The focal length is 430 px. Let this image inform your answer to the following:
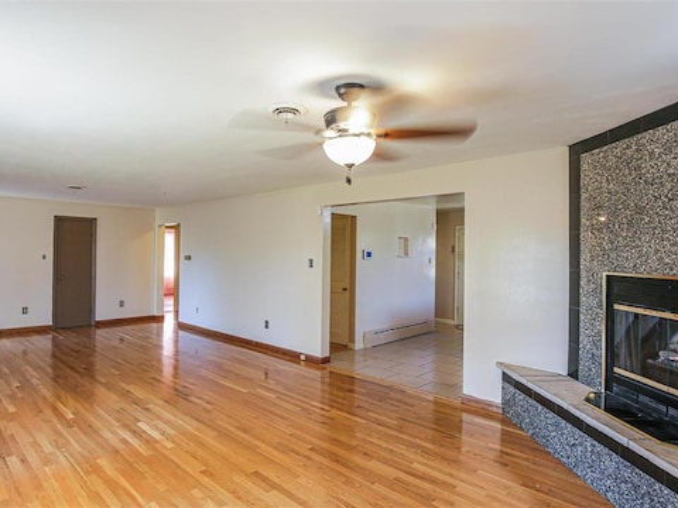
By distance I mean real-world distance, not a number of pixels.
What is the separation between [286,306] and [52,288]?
180 inches

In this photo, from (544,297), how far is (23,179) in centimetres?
598

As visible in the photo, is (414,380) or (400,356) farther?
(400,356)

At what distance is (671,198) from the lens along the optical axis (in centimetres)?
271

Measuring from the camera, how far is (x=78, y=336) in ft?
22.7

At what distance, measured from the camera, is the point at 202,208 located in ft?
24.8

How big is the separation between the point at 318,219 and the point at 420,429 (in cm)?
298

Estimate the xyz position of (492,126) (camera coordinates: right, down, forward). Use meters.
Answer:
(1.06, -0.89, 3.12)

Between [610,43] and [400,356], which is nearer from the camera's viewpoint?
[610,43]

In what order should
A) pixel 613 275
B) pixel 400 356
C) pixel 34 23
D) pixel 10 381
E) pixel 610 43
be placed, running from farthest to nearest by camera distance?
pixel 400 356 > pixel 10 381 > pixel 613 275 > pixel 610 43 > pixel 34 23

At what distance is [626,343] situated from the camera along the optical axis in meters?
3.15

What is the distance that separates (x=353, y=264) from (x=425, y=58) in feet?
15.6

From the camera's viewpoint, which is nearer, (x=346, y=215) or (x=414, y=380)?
(x=414, y=380)

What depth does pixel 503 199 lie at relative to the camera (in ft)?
13.3

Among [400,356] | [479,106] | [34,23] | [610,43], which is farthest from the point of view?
[400,356]

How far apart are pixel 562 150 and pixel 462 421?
8.00 feet

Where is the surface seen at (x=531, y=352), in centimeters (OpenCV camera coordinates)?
(166, 85, 391)

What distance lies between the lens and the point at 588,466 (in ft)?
9.34

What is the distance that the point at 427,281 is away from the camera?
8.22 m

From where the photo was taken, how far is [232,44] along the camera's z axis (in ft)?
6.01

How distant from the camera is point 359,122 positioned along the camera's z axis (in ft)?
7.85

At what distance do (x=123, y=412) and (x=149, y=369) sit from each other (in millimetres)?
1473

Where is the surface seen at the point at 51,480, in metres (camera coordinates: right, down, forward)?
(-1.81, 1.43, 2.59)
